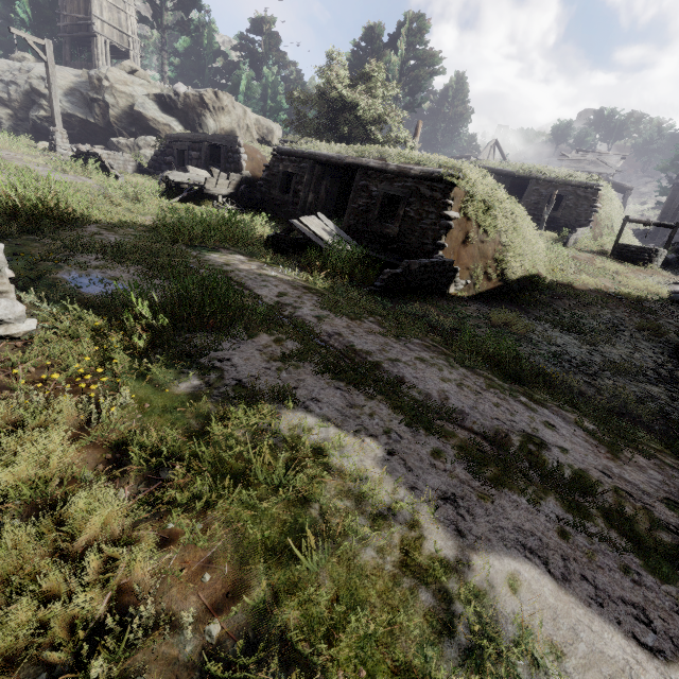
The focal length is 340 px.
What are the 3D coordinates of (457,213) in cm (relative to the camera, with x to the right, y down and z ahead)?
(317, -337, 911)

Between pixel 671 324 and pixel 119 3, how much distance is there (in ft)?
124

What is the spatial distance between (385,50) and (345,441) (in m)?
39.4

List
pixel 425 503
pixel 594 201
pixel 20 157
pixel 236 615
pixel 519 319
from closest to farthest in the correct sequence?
pixel 236 615 < pixel 425 503 < pixel 519 319 < pixel 20 157 < pixel 594 201

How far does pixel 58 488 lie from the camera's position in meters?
2.07

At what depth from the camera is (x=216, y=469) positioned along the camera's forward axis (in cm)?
242

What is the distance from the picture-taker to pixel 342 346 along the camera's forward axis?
15.1ft

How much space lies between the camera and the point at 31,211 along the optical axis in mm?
6238

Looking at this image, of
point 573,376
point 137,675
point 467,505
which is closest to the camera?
point 137,675

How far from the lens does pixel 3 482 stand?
195 centimetres

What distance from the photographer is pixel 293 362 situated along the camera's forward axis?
386 centimetres

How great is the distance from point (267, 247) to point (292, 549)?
7850 millimetres

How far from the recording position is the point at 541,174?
19875mm

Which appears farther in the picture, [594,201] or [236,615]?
[594,201]

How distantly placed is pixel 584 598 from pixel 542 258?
559 inches

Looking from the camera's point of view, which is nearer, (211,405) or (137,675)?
(137,675)

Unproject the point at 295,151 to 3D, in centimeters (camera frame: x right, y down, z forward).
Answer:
(-171, -730, 1316)

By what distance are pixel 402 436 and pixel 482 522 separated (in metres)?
0.92

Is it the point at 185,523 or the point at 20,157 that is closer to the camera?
the point at 185,523

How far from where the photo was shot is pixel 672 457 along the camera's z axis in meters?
3.94

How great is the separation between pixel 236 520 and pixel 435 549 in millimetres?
1270

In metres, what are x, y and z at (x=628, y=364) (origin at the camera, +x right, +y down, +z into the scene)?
(5.83, 0.50, 6.85)

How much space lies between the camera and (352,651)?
5.49ft
